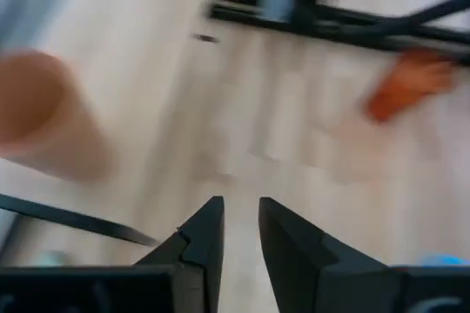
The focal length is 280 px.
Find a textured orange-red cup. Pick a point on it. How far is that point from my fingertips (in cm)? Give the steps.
Where the fingertips would meet: pixel (242, 209), depth ≈ 11.0 cm
Textured orange-red cup: pixel (418, 78), depth ≈ 42.9 cm
Forward = object depth − fingertip depth = 42.9 − 11.0 = 31.9 cm
Right of the fingertips ≈ 30.0 cm
Down from the fingertips ≈ -14.4 cm
Distance = √(forward² + right² + down²) = √(31.9² + 30.0² + (-14.4)²) = 46.1 cm
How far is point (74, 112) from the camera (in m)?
0.206
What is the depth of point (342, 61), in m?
0.556
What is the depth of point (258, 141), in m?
0.489
